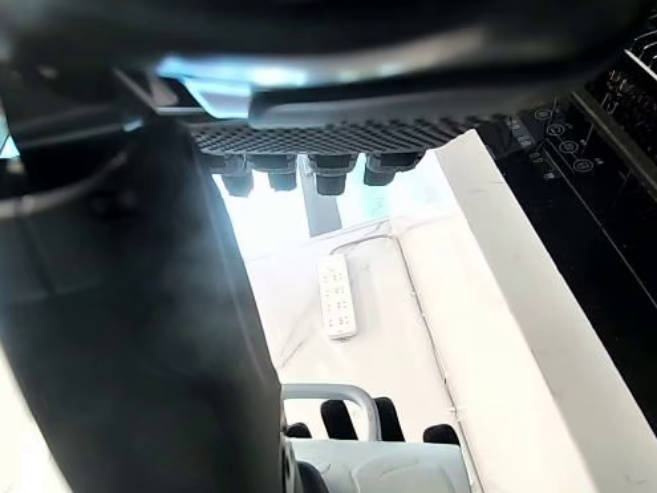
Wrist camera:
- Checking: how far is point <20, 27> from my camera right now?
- Roughly 4.6 cm.
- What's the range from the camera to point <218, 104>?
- Roughly 6.3 cm.
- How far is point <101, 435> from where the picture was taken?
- Roughly 5.3 cm.
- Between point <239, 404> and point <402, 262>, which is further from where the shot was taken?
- Point <402, 262>.
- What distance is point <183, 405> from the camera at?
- Roughly 5.8 cm.
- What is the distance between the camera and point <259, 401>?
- Roughly 7.1 cm.
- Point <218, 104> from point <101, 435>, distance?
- Roughly 5.1 cm.
